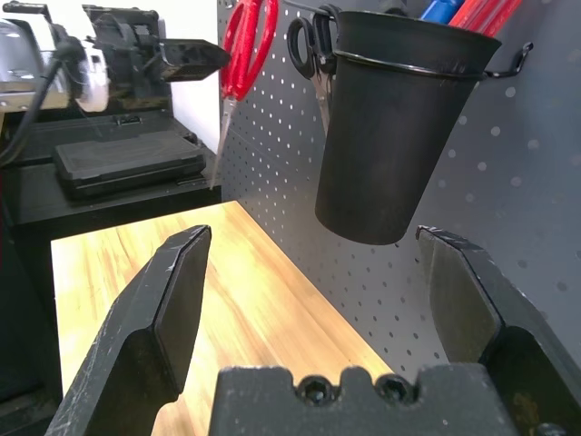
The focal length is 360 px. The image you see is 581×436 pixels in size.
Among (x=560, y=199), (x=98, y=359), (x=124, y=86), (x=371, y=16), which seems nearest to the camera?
(x=98, y=359)

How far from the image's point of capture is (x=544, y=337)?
0.071 m

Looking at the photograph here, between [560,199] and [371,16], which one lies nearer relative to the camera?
[371,16]

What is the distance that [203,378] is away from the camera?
0.342 metres

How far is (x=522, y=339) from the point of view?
7.4cm

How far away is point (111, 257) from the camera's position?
19.22 inches

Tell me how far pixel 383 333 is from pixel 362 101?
0.260m

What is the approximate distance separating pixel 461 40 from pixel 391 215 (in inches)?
3.72

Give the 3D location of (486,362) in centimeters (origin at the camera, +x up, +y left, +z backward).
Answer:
(-3.4, -4.6, -8.1)

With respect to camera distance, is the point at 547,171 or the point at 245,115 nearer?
the point at 547,171

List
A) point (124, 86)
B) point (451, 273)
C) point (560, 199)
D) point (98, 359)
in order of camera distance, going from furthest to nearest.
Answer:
point (124, 86) > point (560, 199) > point (451, 273) > point (98, 359)

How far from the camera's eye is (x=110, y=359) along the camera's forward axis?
7.0 centimetres

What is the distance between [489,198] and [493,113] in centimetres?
5.5

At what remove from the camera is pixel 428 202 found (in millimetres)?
282

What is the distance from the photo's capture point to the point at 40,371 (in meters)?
0.716

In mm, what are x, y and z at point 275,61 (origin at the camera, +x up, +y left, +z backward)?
(186, 14, -431)

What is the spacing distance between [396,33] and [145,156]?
0.852m

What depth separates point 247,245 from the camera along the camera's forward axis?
0.534 metres

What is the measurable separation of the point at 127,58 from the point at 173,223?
0.353 metres

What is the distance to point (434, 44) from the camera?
6.21 inches

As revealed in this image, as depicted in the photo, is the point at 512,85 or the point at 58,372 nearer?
the point at 512,85

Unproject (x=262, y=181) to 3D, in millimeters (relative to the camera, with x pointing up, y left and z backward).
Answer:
(50, 35, -525)

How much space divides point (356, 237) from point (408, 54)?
0.335 feet
